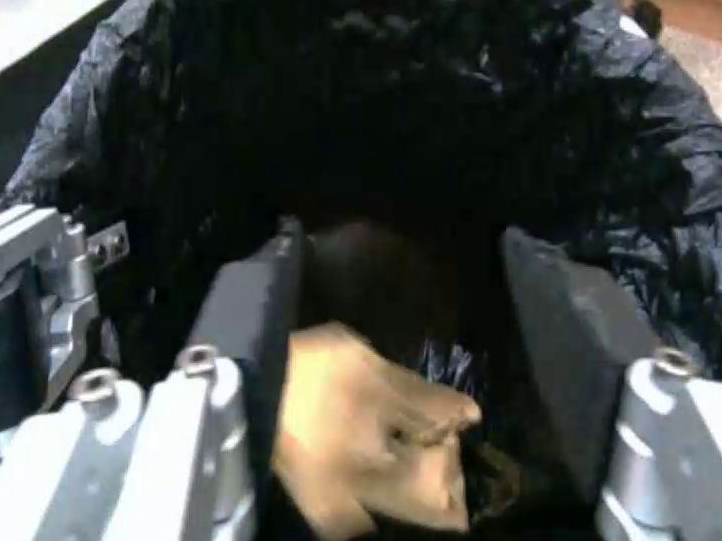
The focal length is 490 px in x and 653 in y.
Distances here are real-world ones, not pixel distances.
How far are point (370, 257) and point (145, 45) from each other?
0.541 ft

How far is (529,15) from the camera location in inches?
8.51

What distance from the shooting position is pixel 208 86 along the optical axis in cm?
23.6

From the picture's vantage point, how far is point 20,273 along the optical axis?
12.9cm

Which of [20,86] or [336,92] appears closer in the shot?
[336,92]

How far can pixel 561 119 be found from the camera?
22.5cm

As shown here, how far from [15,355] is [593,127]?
0.221m

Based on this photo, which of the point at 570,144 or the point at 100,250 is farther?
the point at 570,144

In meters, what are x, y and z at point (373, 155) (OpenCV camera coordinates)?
(0.007, -0.051, 0.289)

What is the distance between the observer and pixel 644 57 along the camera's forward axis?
0.189 m

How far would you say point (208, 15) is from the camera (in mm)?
219

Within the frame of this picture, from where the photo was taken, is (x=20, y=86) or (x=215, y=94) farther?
(x=20, y=86)

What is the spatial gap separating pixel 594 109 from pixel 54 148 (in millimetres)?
222

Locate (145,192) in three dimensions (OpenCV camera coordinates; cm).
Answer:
(-10.1, -2.7, 22.7)

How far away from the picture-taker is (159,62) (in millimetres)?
216

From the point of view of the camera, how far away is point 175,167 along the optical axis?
0.239 metres

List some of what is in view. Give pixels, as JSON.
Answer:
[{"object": "tan paper wrapper", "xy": [369, 441]}]

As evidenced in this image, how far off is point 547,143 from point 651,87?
0.180 ft
